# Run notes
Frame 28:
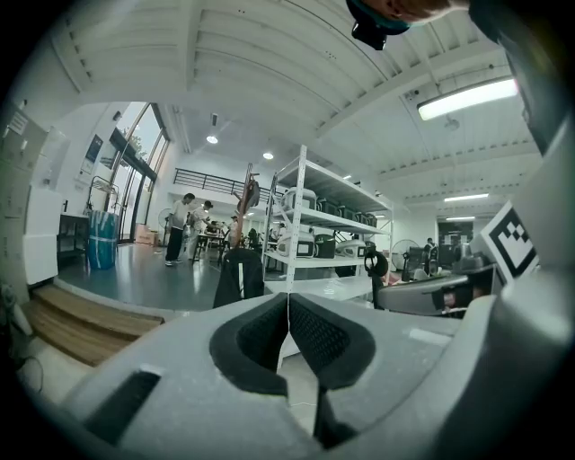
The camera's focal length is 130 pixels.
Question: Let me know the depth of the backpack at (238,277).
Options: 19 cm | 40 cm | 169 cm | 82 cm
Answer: 82 cm

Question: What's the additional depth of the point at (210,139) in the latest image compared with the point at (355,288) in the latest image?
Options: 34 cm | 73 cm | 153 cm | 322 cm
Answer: 322 cm

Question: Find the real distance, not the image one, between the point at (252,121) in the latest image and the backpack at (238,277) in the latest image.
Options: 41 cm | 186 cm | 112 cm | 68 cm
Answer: 186 cm

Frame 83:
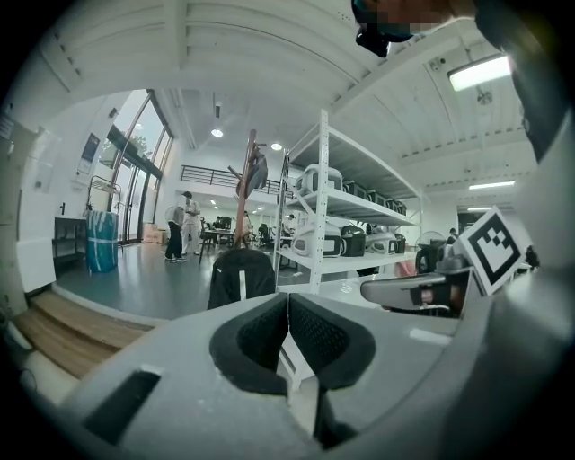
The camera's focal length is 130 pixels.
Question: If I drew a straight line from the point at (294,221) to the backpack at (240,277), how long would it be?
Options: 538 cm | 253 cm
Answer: 538 cm

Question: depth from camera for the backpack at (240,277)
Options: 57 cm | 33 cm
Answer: 57 cm

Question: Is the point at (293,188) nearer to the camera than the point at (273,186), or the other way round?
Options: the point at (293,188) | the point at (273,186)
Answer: the point at (293,188)

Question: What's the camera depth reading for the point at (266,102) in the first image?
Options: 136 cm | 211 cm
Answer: 136 cm

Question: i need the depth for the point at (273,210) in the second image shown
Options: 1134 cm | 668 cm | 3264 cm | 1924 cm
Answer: 668 cm

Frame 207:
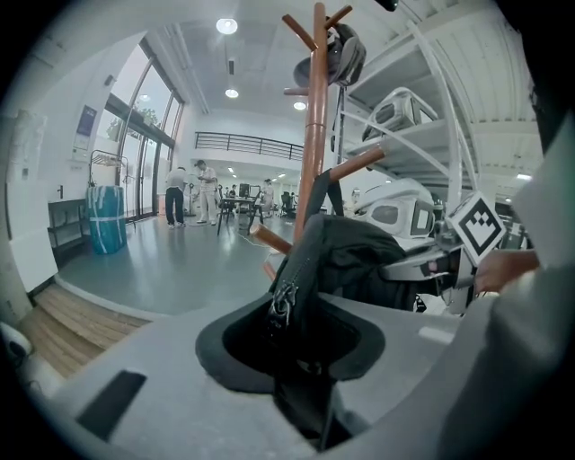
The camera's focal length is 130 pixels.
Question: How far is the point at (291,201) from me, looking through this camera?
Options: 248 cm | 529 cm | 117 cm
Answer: 529 cm

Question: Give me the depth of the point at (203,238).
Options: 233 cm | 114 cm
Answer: 233 cm

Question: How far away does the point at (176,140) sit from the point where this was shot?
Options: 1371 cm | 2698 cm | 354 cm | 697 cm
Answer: 354 cm

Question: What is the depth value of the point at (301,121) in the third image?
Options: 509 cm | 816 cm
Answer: 509 cm

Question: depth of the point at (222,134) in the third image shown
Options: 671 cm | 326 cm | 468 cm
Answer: 468 cm

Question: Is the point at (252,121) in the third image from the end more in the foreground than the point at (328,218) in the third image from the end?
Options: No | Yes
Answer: No

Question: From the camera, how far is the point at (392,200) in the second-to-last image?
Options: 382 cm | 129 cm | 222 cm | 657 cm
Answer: 129 cm

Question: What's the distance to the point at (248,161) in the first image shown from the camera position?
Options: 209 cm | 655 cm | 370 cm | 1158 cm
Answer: 655 cm

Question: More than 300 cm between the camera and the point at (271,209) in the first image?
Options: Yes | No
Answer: No

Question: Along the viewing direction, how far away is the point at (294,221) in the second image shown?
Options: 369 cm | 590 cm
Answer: 590 cm

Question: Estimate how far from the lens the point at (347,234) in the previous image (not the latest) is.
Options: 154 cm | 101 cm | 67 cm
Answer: 101 cm

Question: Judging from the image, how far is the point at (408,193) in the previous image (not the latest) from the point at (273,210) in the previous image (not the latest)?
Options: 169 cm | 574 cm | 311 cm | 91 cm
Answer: 574 cm

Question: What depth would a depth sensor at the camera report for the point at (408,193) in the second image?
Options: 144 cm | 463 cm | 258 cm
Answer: 144 cm

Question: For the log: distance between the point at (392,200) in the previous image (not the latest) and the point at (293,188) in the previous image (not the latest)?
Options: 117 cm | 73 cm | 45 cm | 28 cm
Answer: 117 cm

